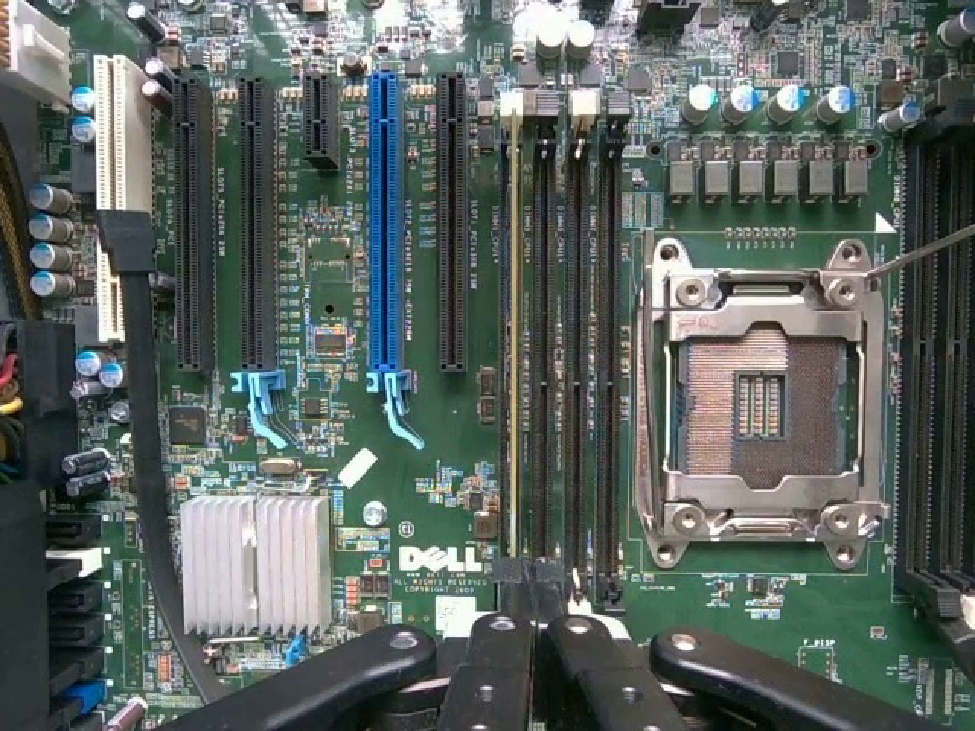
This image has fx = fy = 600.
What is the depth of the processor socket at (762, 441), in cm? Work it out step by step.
Real size ≈ 8.3 cm
Edges: (762, 270), (762, 539)
Apparent size = 539 − 270 = 269 px
Distance = focal length × real size / apparent size = 600 × 8.3 / 269 = 18.5 cm
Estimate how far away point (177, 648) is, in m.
0.187
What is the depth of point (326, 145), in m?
0.180
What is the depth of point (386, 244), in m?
0.184
